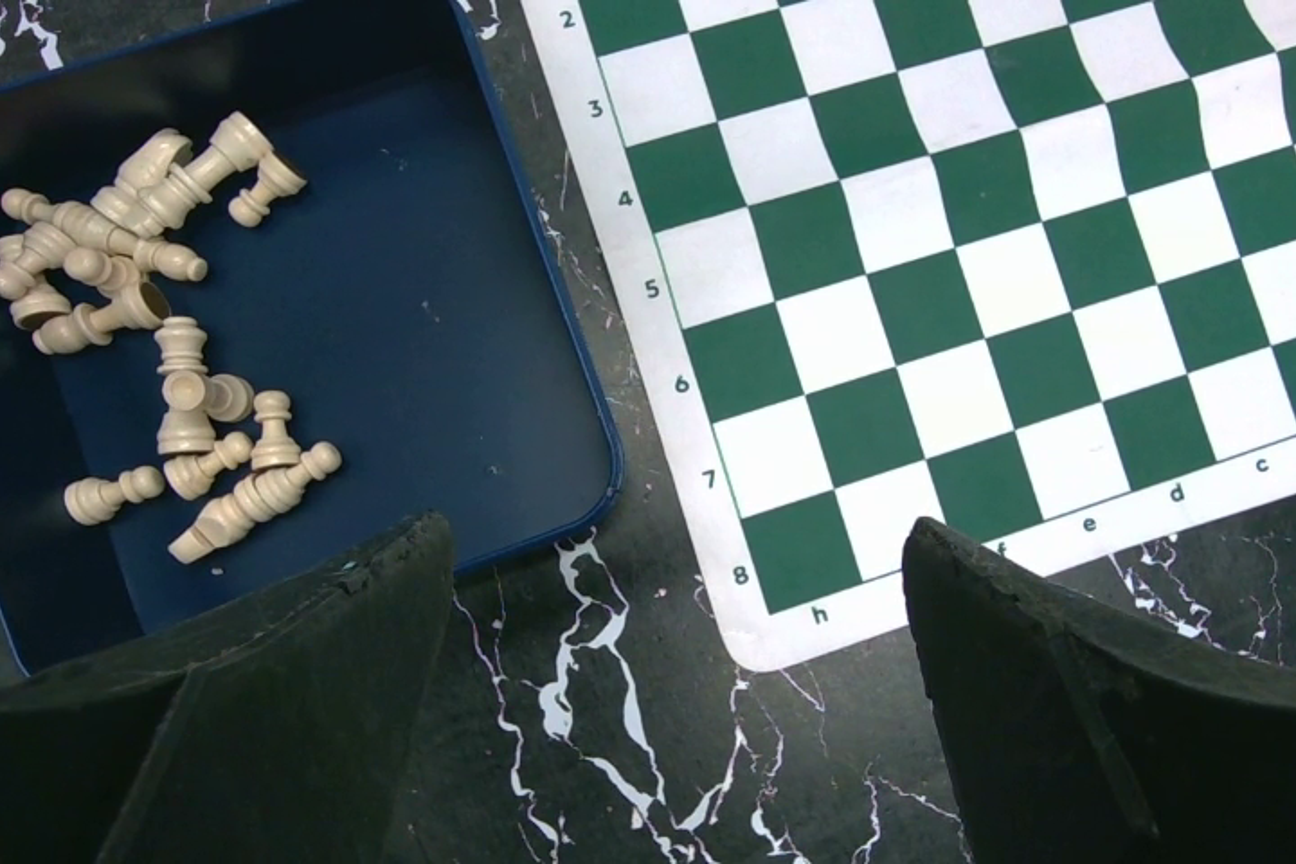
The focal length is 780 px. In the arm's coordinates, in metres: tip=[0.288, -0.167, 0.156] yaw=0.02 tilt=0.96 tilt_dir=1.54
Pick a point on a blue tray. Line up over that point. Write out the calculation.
Blue tray: pixel (380, 306)
Going straight down, the gripper lands at: (655, 517)
Gap right in the image ≈ -0.101 m
Gap up in the image ≈ 0.078 m
Image right, in the arm's axes = (cos(yaw), sin(yaw)) = (cos(0.02), sin(0.02)) = (1.000, 0.020)
Image up, in the arm's axes = (-sin(yaw), cos(yaw)) = (-0.020, 1.000)
Move = gap right × image right + gap up × image up = -0.101 × (1.000, 0.020) + 0.078 × (-0.020, 1.000) = (-0.103, 0.076) m
New position = tip + move = (0.288, -0.167) + (-0.103, 0.076) = (0.185, -0.091) m
Length of the move = √((-0.103)² + 0.076²) = 0.128 m
Already lined up (within 0.02 m)? 0.128 ≥ 0.02, so no
